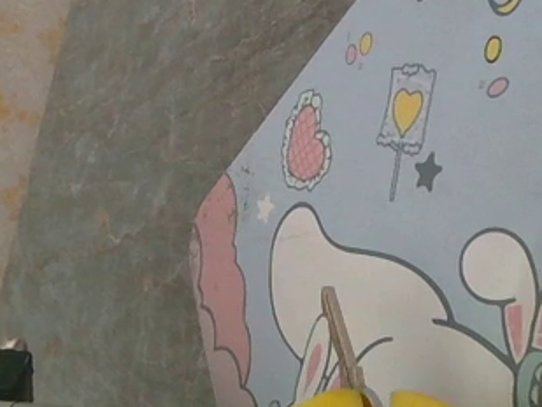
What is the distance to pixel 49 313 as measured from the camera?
1.556ft

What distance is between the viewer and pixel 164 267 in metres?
0.348

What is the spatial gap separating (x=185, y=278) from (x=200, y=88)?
0.304 ft

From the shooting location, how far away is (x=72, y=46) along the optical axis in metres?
0.531

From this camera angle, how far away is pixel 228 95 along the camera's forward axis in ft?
1.054

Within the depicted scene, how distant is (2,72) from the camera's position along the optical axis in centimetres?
61.7

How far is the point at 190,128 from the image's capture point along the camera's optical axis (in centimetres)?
34.8

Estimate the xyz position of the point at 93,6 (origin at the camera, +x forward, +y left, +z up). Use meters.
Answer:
(0.508, 0.125, 0.141)

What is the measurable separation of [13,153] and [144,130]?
11.11 inches

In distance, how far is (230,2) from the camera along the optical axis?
336 millimetres

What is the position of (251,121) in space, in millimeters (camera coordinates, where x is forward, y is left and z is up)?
(301, 8, 35)

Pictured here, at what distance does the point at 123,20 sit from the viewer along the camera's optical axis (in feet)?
1.485
